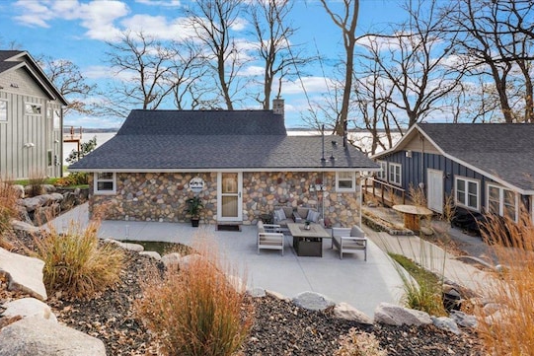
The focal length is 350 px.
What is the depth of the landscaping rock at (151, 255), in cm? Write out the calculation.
Opposite edges: (139, 252), (161, 259)
Physical span ≈ 39.0 cm
Apparent span = sqrt((161 - 139)^2 + (259 - 252)^2) = 23 px
Depth = focal length * physical span / apparent span = 350 * 39.0 / 23 = 593.5 cm
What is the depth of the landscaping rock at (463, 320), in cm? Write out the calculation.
Opposite edges: (449, 315), (477, 324)
Physical span ≈ 34.2 cm
Apparent span = sqrt((477 - 449)^2 + (324 - 315)^2) = 29 px
Depth = focal length * physical span / apparent span = 350 * 34.2 / 29 = 412.8 cm
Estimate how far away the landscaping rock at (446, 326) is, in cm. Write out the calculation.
Opposite edges: (431, 319), (459, 328)
Physical span ≈ 33.9 cm
Apparent span = sqrt((459 - 431)^2 + (328 - 319)^2) = 29 px
Depth = focal length * physical span / apparent span = 350 * 33.9 / 29 = 409.1 cm
